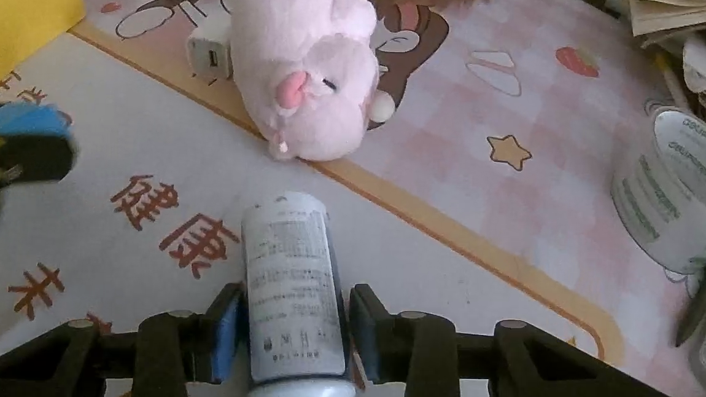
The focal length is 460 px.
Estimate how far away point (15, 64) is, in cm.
27.3
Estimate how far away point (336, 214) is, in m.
0.201
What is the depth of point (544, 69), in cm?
28.1
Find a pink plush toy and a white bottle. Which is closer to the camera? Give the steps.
Pink plush toy: at (306, 69), depth ≈ 18.8 cm
White bottle: at (299, 335), depth ≈ 11.8 cm
Comparison: 11.8 < 18.8
Closer: white bottle
